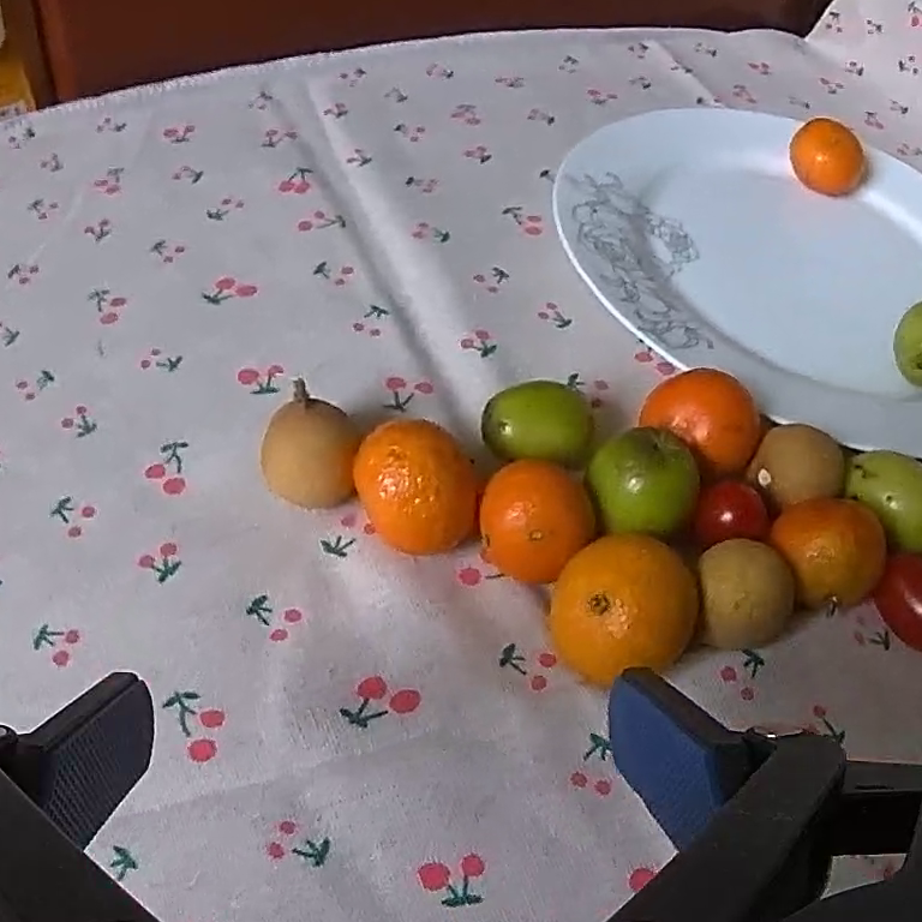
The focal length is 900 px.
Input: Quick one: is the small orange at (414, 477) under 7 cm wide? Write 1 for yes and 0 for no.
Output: 1
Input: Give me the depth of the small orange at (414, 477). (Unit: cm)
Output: 21.2 cm.
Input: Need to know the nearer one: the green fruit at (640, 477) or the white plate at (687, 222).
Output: The green fruit.
